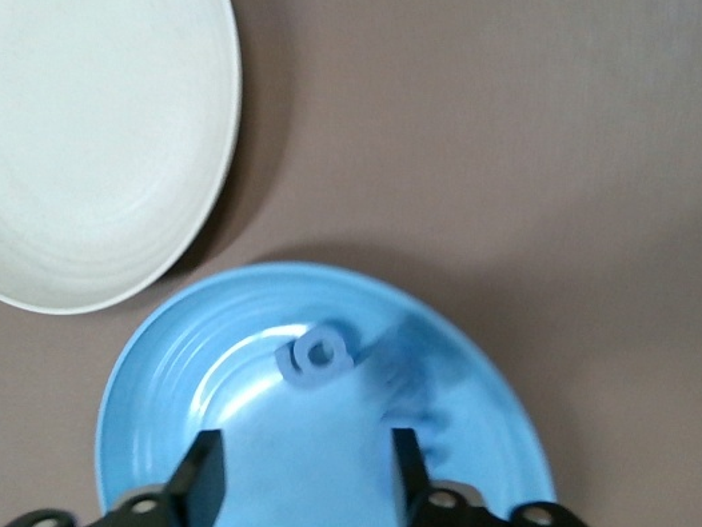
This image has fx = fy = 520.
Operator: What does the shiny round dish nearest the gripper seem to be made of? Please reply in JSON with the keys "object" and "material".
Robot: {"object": "round dish", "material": "plastic"}
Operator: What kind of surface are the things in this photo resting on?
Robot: They are resting on a plain, brownish-grey surface.
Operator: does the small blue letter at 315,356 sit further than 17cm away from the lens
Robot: yes
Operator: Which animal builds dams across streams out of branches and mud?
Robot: Beavers build dams across streams out of branches and mud.
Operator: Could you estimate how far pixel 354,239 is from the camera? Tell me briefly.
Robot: Looks like 21.4cm.
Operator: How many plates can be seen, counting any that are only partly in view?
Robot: There are two plates in view.
